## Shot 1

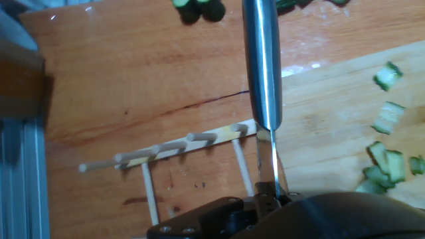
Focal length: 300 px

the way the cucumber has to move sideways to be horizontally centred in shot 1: left.
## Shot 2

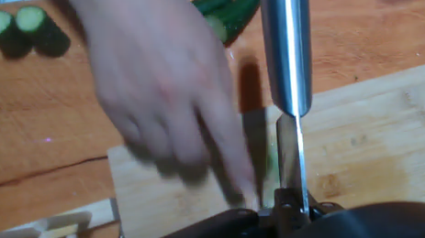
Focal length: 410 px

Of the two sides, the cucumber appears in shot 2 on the left.
